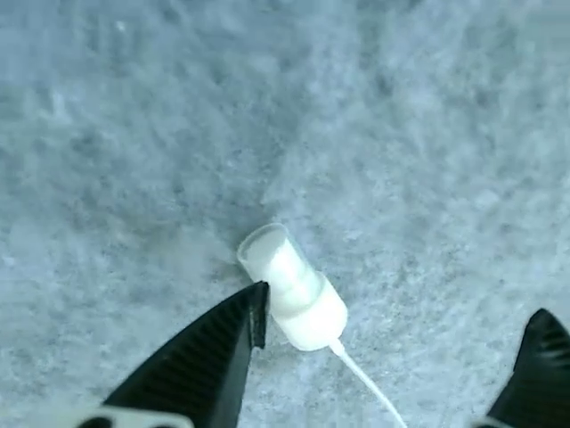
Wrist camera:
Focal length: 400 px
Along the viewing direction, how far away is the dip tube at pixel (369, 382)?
19.2 centimetres
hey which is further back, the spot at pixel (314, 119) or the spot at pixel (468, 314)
the spot at pixel (468, 314)
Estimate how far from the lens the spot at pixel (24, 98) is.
9.3 centimetres
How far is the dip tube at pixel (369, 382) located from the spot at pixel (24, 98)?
17.5 centimetres
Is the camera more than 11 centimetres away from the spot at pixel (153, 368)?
no
